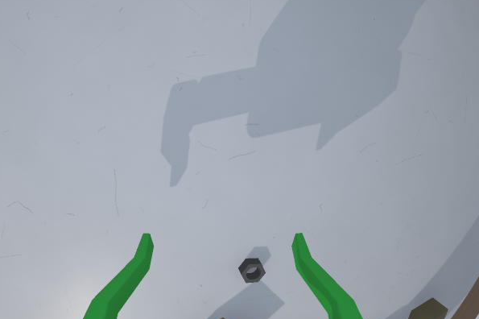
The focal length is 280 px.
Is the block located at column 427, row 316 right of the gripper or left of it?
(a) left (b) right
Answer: (b) right
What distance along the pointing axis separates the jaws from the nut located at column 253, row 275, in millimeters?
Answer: 12 mm
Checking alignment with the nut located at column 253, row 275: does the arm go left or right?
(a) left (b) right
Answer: (b) right
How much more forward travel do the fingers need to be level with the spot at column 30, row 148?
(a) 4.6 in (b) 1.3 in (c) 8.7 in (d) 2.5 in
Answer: (b) 1.3 in
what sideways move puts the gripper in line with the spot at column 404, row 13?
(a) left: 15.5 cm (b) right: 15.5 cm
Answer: (b) right: 15.5 cm
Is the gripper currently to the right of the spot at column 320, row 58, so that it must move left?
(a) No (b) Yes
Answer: (a) No
